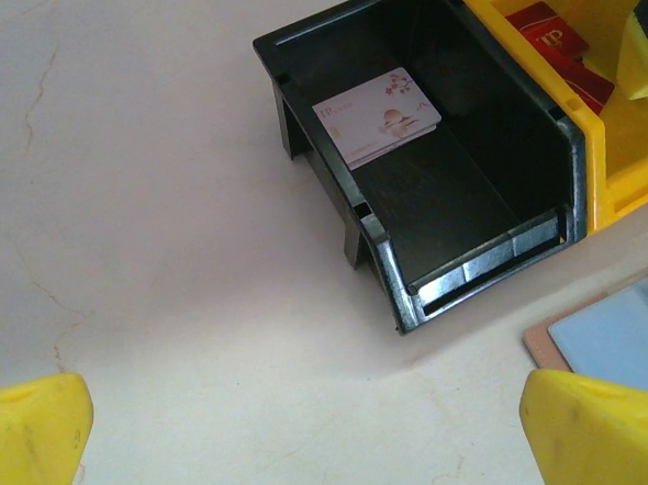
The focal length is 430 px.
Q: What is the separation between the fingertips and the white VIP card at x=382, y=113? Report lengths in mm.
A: 248 millimetres, roughly.
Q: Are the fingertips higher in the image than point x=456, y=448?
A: Yes.
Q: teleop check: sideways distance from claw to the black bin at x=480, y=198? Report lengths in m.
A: Something like 0.118 metres right.
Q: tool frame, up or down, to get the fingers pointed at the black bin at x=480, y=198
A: Move down.
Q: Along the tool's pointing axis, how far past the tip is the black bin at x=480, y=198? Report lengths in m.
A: About 0.197 metres along the axis.
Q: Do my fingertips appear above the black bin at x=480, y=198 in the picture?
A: No.
